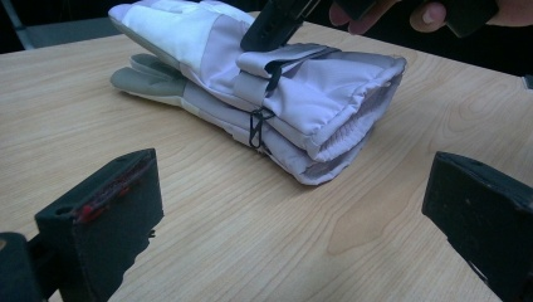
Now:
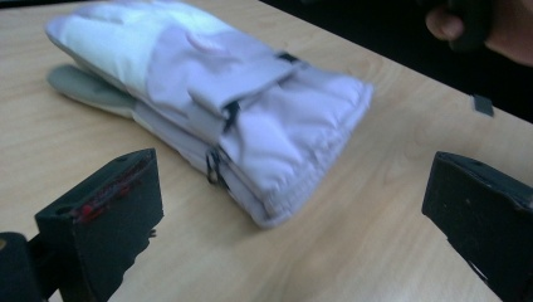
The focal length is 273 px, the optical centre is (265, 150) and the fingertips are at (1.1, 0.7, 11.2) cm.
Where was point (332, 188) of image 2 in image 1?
[373, 157]
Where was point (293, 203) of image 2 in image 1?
[335, 156]
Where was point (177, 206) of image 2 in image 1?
[222, 172]
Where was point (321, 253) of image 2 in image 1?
[365, 209]
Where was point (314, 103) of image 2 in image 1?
[350, 68]
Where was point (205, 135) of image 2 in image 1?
[249, 99]
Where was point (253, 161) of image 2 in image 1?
[295, 108]
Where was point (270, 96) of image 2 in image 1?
[309, 66]
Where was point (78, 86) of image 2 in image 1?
[136, 81]
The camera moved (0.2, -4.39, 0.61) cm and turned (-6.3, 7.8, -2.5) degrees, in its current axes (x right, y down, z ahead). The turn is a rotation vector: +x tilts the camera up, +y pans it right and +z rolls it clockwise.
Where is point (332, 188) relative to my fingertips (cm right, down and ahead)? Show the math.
In image 1: (373, 157)
Lens distortion: small
Corrected for the turn = (373, 157) rotated by (6.3, -7.8, 2.5) degrees = (332, 131)
Parallax in y = 131 - 188 = -57 px
Pixels from centre = 131 - 150 = -19 px
Depth = (focal length × move down - pixels from centre × move ahead) / parallax = (273 × (-4.39) - (-19) × 0.61) / (-57) = (-1198.47 - (-11.59)) / (-57) = -1186.88 / (-57) = 20.8 cm
Right of the camera = (x - centre x) × depth / focal length = (332 - 265) × 20.8 / 273 = 5.1 cm
Down from the camera = (y - centre y) × depth / focal length = (188 - 150) × 20.8 / 273 = 2.9 cm
Offset = (right, down, depth) - fingertips = (5.1, 2.9, 20.8) - (1.1, 0.7, 11.2) = (4.0, 2.2, 9.6) cm
Would closing now pinch that exact spot? no
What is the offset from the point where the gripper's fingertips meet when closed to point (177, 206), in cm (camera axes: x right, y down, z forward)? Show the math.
In image 1: (222, 172)
Lens distortion: small
Corrected for the turn = (222, 172) rotated by (6.3, -7.8, 2.5) degrees = (183, 139)
Parallax in y = 139 - 206 = -67 px
Pixels from centre = 139 - 150 = -11 px
Depth = (focal length × move down - pixels from centre × move ahead) / parallax = (273 × (-4.39) - (-11) × 0.61) / (-67) = (-1198.47 - (-6.71)) / (-67) = -1191.76 / (-67) = 17.8 cm
Right of the camera = (x - centre x) × depth / focal length = (177 - 265) × 17.8 / 273 = -5.7 cm
Down from the camera = (y - centre y) × depth / focal length = (206 - 150) × 17.8 / 273 = 3.7 cm
Offset = (right, down, depth) - fingertips = (-5.7, 3.7, 17.8) - (1.1, 0.7, 11.2) = (-6.8, 3.0, 6.6) cm
Would closing now pinch that exact spot? no
